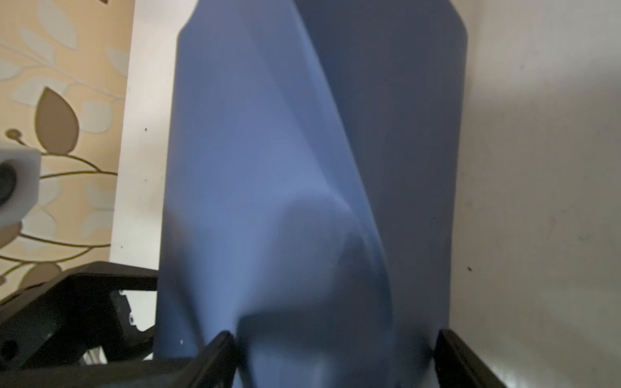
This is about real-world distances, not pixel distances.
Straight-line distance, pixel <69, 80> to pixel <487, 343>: 74cm.
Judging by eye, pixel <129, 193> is 50cm from the camera.
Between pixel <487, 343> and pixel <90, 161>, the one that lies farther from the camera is pixel <90, 161>.
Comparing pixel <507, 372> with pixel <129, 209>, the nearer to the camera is pixel <507, 372>.
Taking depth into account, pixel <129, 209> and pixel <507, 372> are 55cm apart.
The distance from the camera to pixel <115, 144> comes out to 61cm.
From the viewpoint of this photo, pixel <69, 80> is 56cm away.
